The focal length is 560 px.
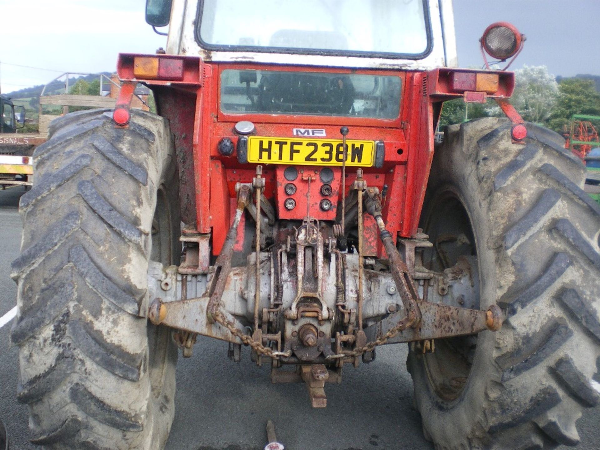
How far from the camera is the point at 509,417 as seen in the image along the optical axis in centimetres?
238

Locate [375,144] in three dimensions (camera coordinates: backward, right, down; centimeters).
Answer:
(-306, 41, -44)

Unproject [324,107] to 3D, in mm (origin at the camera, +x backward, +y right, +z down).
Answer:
(-3158, 137, -664)

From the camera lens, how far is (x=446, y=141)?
3.19 m

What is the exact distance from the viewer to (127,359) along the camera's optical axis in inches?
86.5

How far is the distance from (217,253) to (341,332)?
87 cm

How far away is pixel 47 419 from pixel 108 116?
1380 millimetres

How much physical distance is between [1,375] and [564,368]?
3597 millimetres

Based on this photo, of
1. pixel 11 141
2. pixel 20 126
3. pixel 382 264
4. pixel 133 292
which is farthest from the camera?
pixel 20 126

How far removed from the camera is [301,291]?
106 inches

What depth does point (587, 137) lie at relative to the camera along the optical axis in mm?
16641

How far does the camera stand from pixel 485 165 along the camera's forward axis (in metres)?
2.69

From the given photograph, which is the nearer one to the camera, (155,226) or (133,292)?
(133,292)

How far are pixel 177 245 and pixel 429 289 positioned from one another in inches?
61.7

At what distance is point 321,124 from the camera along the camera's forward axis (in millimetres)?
3148

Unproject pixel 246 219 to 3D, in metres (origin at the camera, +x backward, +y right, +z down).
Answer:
(-3.36, -0.33, -0.03)

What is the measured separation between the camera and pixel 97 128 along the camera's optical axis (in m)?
2.55

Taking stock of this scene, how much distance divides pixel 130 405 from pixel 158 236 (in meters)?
1.33

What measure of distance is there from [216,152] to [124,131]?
1.93 ft

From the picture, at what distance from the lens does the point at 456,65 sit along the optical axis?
3232 millimetres

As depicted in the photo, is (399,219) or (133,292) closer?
(133,292)

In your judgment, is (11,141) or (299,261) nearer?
(299,261)

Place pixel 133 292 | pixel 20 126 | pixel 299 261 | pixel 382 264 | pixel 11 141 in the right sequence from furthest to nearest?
pixel 20 126 → pixel 11 141 → pixel 382 264 → pixel 299 261 → pixel 133 292
